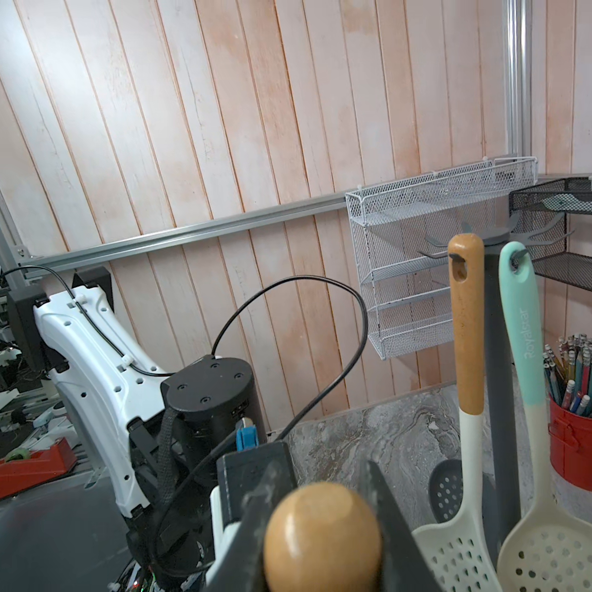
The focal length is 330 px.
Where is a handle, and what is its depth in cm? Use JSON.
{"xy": [467, 249], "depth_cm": 20.6}
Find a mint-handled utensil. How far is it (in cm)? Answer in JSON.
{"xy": [559, 553], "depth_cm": 28.0}
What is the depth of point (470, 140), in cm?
71.6
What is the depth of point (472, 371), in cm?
23.5
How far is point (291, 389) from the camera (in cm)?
80.4
